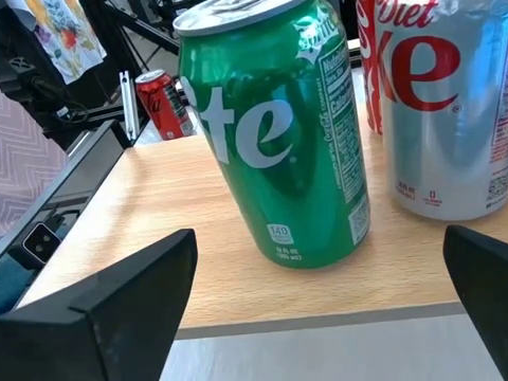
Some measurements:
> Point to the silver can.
[449, 106]
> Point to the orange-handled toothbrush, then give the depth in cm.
Not in frame
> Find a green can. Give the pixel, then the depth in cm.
[273, 138], 12 centimeters
